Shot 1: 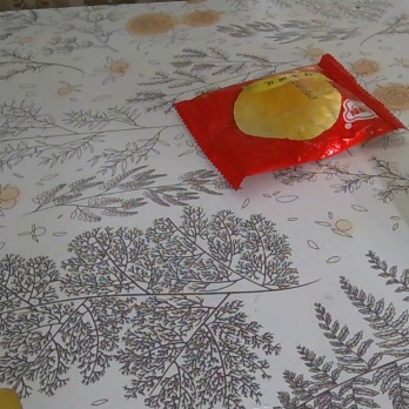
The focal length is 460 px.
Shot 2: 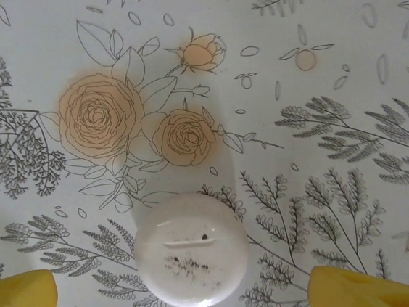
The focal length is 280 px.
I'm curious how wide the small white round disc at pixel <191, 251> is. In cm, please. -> Around 4.7 cm across.
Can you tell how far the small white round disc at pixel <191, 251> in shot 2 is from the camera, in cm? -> It's 11.4 cm away.
